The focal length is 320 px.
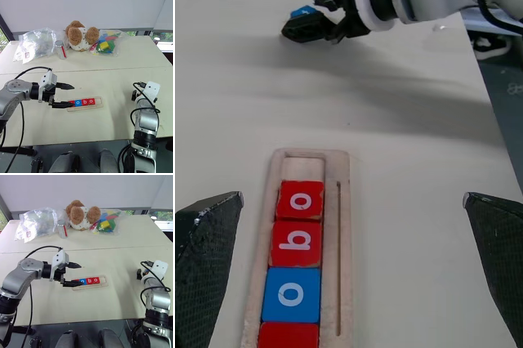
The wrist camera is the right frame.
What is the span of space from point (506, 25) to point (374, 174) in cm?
16.4

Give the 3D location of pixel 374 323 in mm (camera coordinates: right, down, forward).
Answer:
(14, 83, 180)

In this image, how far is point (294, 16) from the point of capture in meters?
0.348

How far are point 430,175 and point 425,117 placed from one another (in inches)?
2.65

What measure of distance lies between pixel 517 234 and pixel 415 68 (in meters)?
0.290

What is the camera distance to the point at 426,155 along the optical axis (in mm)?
264

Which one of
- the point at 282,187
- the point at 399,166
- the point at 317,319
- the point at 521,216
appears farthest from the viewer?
the point at 399,166

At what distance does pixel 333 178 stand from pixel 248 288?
95 millimetres

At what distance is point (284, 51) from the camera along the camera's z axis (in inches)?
13.08

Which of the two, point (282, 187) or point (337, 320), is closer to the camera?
point (337, 320)

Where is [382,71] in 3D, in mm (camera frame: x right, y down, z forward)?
(33, -103, 328)

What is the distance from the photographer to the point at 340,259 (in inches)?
7.73

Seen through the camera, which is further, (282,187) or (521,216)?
(282,187)

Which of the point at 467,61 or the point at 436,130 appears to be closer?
the point at 436,130

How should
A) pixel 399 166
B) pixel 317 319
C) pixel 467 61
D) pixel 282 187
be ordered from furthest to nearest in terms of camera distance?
pixel 467 61
pixel 399 166
pixel 282 187
pixel 317 319

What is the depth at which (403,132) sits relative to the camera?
27.7 cm

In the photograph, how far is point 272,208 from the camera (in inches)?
8.37

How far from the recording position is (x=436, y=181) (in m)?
0.248

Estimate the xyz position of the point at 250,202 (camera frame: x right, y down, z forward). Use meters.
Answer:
(-0.067, 0.019, 0.217)

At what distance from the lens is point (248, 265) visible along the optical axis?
0.189 meters

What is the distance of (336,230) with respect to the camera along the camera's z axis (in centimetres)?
20.9

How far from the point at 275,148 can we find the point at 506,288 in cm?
19.9

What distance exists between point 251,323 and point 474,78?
30.8 cm
